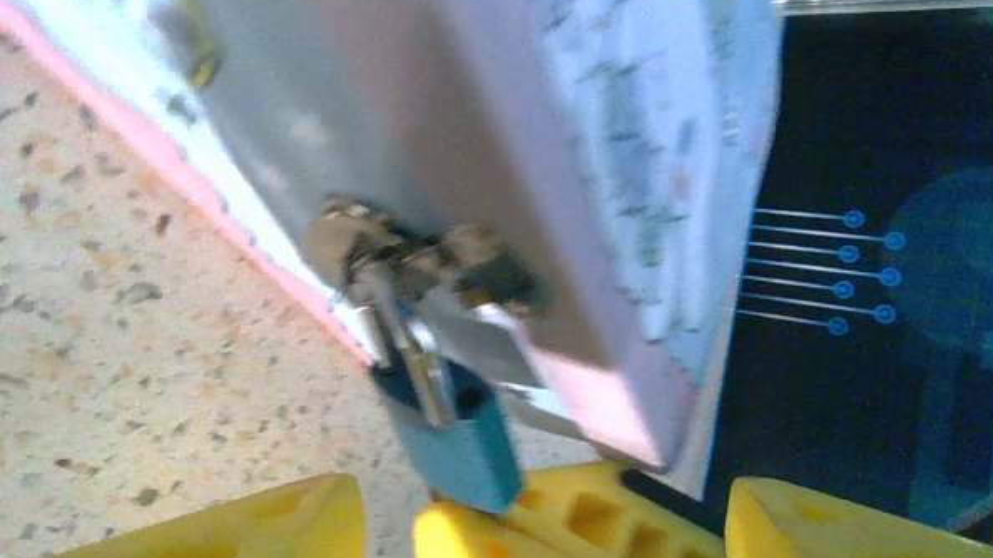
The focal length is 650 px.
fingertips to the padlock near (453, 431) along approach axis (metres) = 0.011
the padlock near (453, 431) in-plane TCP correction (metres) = left: 0.014, up: 0.005
